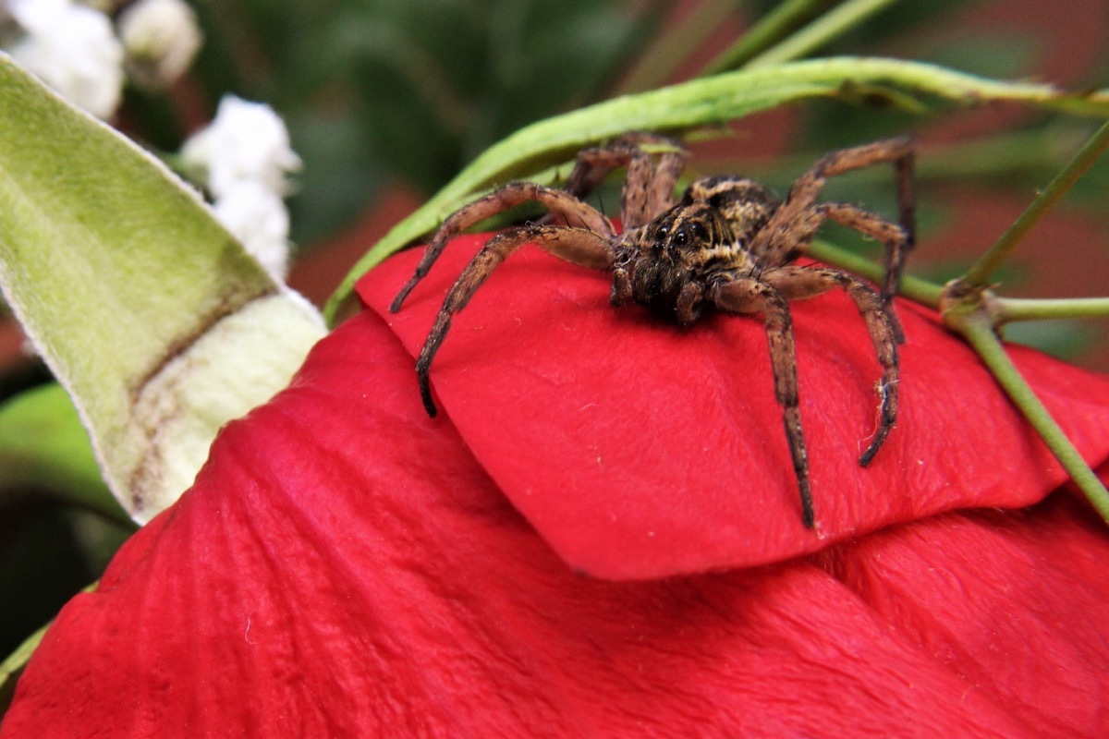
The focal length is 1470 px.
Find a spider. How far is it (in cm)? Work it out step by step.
Pixel: (700, 257)
Endpoints: (444, 222), (896, 284)
Span in the image = √((896 - 444)² + (284 - 222)²) = 456 px
Physical span ≈ 3.2 cm
Depth = focal length × physical span / span in the image = 1470 × 3.2 / 456 = 10.3 cm
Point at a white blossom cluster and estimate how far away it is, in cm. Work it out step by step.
Pixel: (248, 177)
Endpoints: (227, 95), (278, 279)
Span in the image = √((278 - 227)² + (279 - 95)²) = 191 px
Physical span ≈ 1.6 cm
Depth = focal length × physical span / span in the image = 1470 × 1.6 / 191 = 12.3 cm
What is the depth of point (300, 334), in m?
0.097
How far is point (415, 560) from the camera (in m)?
0.077
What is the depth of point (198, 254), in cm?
9.5
